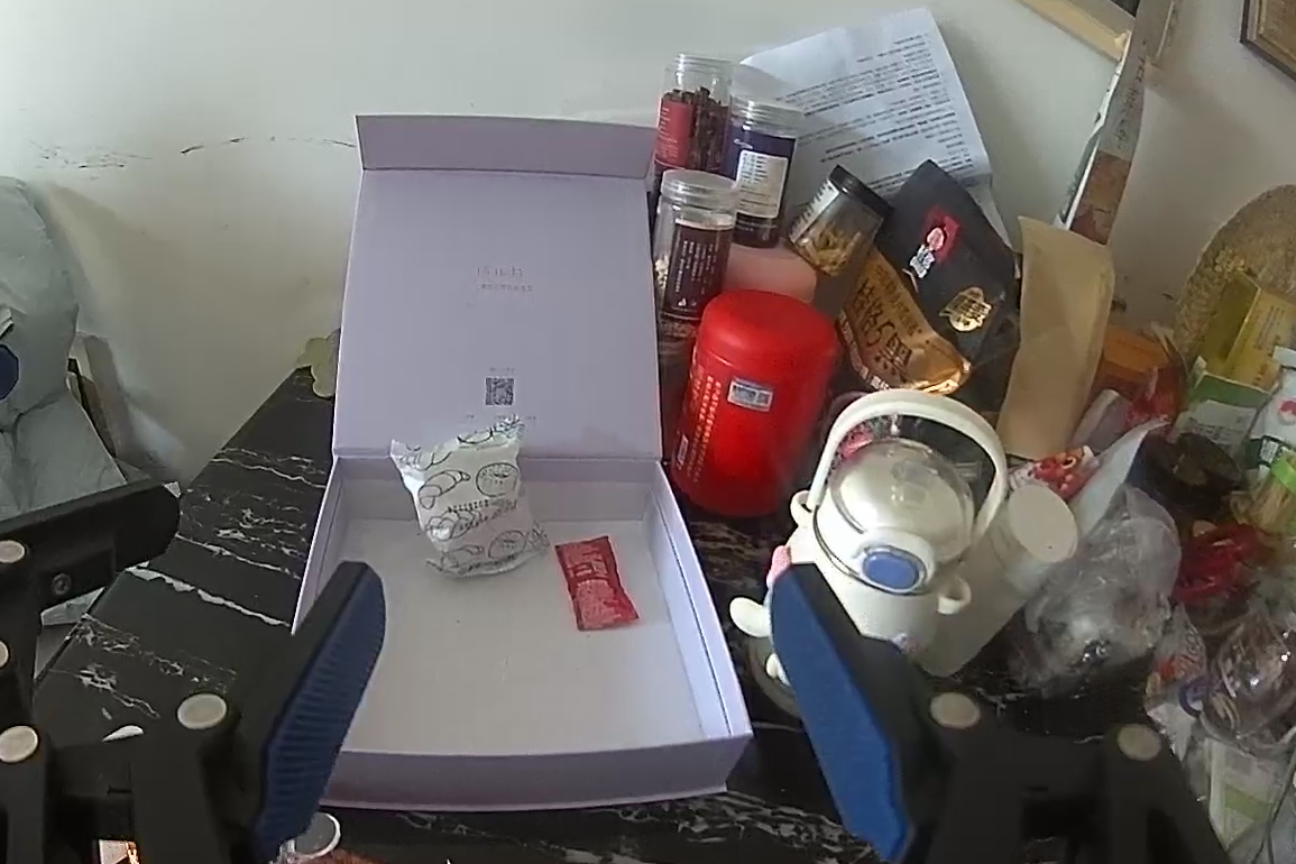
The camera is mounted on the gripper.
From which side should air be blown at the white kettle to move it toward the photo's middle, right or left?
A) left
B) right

B

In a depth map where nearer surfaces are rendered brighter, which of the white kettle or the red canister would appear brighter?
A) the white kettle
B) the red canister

A

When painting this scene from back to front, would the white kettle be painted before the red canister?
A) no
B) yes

A

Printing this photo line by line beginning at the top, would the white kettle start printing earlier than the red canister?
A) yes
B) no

B

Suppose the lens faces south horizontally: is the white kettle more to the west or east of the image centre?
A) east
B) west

B

